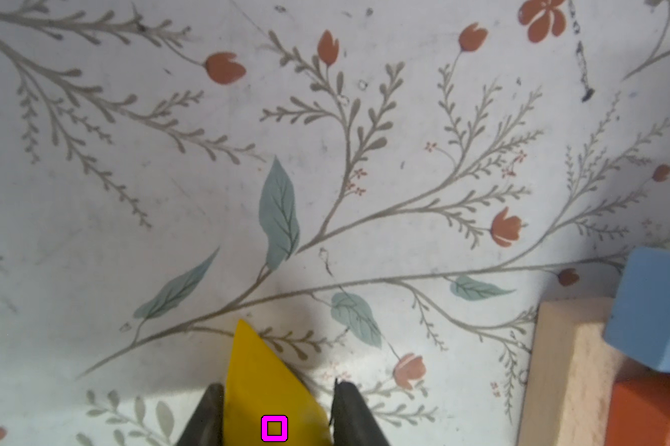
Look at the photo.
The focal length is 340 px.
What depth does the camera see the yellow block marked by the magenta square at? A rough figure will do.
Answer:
Roughly 0.08 m.
